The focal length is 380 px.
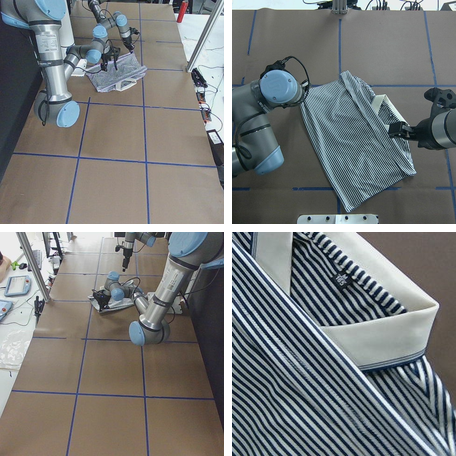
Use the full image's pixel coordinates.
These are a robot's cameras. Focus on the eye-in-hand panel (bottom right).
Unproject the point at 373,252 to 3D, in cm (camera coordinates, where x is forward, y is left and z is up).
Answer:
(28.7, -2.2, 7.0)

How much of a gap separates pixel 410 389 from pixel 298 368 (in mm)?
84

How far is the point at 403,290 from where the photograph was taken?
0.281m

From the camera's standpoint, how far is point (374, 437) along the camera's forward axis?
0.909 feet

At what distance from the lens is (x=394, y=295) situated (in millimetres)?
282

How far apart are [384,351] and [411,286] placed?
5.2 cm

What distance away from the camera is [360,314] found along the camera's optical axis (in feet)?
0.950

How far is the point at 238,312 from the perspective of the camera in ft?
0.982

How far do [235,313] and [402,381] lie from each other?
143mm

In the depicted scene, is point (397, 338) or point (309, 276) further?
point (309, 276)

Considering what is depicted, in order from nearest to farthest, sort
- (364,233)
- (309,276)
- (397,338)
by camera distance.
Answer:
(397,338) < (309,276) < (364,233)

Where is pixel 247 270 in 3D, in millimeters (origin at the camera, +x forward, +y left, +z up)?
(299, 79, 60)

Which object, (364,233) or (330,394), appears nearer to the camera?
(330,394)

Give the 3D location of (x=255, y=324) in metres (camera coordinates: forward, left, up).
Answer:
(0.296, 0.071, 0.015)

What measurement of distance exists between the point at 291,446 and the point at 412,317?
5.20 inches

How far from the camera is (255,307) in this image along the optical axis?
0.296m

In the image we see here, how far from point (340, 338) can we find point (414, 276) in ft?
0.275

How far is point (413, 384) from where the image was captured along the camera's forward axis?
0.932ft

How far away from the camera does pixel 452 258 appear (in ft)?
1.021

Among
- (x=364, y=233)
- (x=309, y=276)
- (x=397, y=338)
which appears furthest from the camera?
(x=364, y=233)

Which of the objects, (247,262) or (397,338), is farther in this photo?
(247,262)

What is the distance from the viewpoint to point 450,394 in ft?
1.017

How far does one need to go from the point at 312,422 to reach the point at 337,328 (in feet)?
0.242
